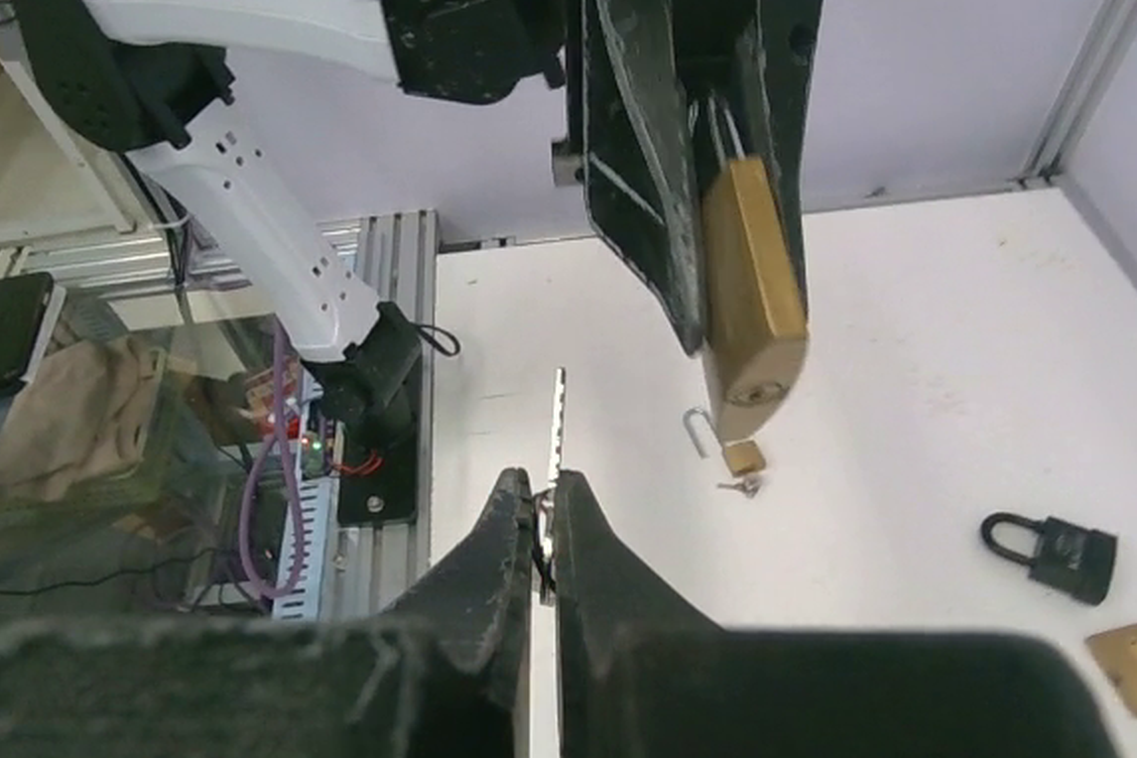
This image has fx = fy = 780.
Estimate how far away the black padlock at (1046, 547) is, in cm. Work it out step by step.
True size ≈ 5.1 cm
Endpoints: (1038, 580), (1055, 518)
Size in the image = √((1055 - 1038)² + (580 - 518)²) = 64 px
Depth = focal length · true size / size in the image = 780 · 5.1 / 64 = 62.2 cm
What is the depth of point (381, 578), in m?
0.64
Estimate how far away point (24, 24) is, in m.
0.40
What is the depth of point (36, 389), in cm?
101.3
